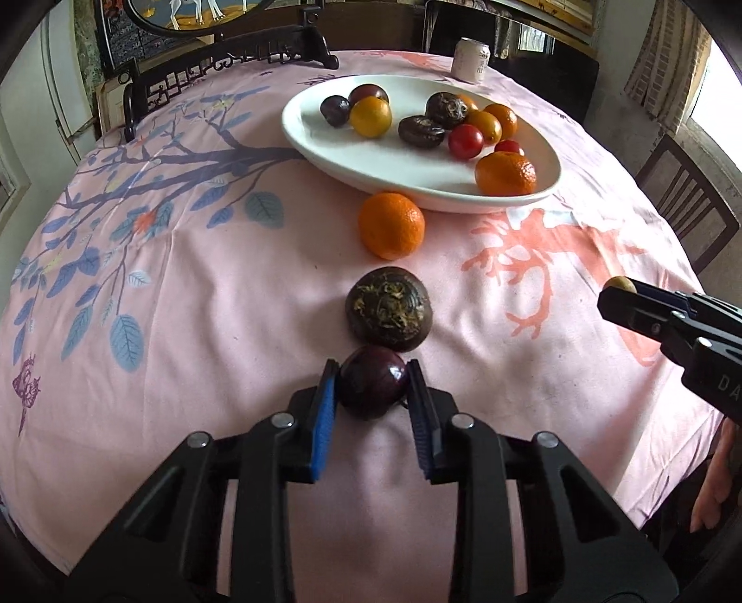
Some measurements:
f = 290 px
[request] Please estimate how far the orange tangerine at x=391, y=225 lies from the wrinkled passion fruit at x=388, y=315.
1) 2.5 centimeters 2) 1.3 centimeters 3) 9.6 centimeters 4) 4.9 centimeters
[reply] 4) 4.9 centimeters
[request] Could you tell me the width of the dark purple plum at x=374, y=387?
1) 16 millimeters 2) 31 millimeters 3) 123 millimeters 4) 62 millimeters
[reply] 2) 31 millimeters
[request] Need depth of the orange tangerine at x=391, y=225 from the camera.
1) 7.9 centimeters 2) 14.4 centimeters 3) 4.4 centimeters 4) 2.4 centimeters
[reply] 2) 14.4 centimeters
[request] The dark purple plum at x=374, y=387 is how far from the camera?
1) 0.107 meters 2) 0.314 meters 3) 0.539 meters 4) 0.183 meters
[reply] 1) 0.107 meters
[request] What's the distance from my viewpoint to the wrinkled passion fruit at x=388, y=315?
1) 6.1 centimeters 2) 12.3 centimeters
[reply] 2) 12.3 centimeters
